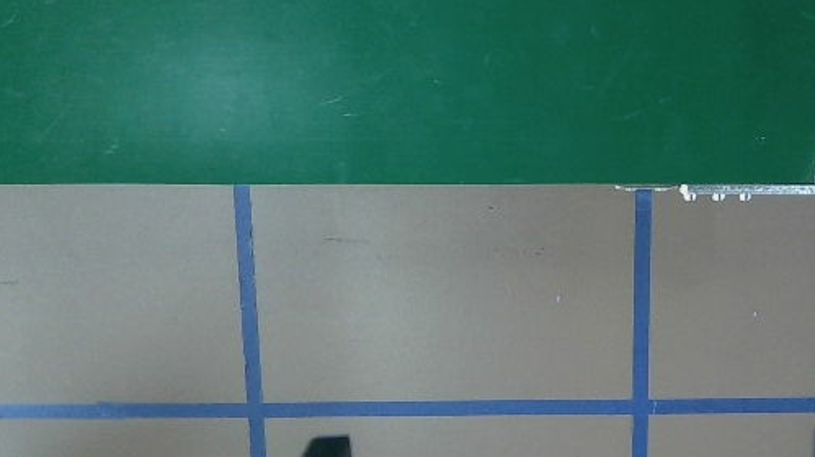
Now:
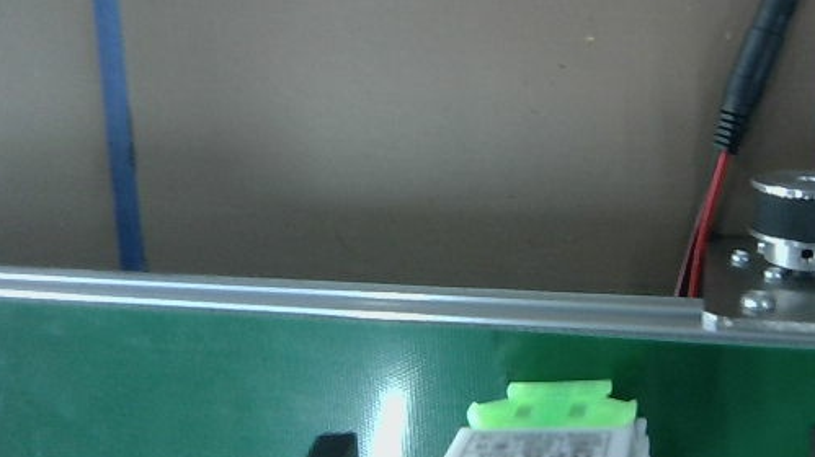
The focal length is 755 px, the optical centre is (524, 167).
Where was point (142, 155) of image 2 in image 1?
out of view
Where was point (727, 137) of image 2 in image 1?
out of view
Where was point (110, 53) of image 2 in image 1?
out of view
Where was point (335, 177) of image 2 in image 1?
out of view
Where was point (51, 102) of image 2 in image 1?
out of view
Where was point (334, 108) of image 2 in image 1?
out of view
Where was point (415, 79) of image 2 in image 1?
out of view
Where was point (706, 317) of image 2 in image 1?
out of view
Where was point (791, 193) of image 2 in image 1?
out of view
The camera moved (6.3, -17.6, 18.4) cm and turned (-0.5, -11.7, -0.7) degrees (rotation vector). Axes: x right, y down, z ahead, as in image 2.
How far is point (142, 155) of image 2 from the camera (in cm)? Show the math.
Same point in image 1: out of view, so can't triangulate
Depth by eye ~ 26.7 cm
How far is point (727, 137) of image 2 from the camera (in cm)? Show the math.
Same point in image 1: out of view, so can't triangulate
Depth by eye ~ 21.7 cm
